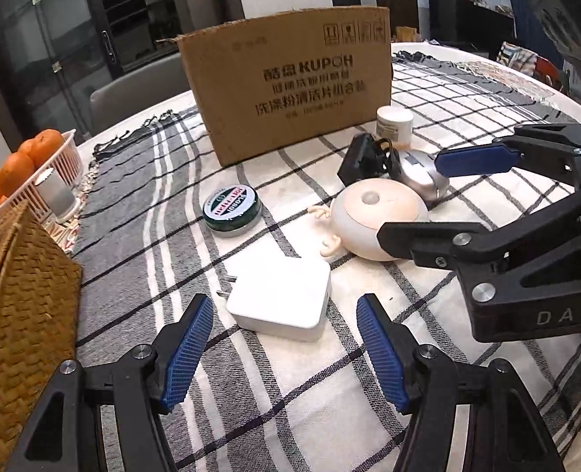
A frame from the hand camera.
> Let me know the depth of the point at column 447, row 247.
That's 9.0 centimetres.
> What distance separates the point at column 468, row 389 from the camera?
I'd estimate 5.9 centimetres.
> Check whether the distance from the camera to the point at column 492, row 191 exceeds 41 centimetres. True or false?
false
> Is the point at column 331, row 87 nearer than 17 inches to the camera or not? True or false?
true
